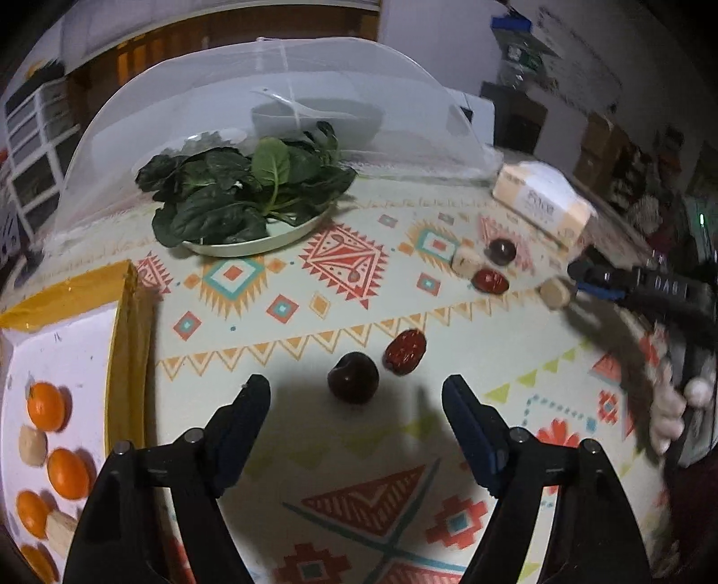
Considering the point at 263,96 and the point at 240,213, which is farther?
the point at 263,96

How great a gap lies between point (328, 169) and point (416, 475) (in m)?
0.23

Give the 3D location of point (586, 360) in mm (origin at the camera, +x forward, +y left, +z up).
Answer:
(177, -203, -49)

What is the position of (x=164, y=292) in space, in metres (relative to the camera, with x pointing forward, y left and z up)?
(0.183, 0.154, 0.010)

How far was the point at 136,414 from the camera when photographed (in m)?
0.11

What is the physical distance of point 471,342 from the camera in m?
0.18

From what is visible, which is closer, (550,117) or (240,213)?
(240,213)

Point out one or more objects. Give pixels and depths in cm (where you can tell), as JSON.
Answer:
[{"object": "yellow-rimmed tray", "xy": [130, 314], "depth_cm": 12.9}, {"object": "red date", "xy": [405, 351], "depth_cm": 15.4}, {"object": "mesh food cover", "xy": [278, 103]}, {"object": "dark round fruit", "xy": [353, 376], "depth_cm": 13.5}]

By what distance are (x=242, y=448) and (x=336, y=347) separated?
99 mm

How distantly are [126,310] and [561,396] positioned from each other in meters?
0.30

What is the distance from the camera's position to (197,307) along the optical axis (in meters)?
0.18

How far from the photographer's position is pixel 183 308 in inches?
6.90

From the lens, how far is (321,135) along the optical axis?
0.25 m

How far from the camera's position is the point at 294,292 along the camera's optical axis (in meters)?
0.20

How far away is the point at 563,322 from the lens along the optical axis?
0.20 meters

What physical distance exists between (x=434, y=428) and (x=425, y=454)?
17mm

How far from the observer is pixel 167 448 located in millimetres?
60

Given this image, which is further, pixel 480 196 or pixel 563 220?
pixel 480 196
